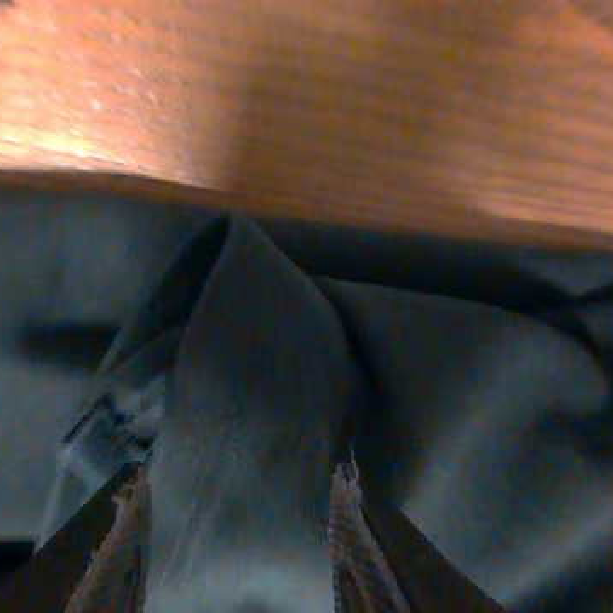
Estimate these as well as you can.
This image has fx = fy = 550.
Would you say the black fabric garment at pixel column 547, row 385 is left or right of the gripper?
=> Right
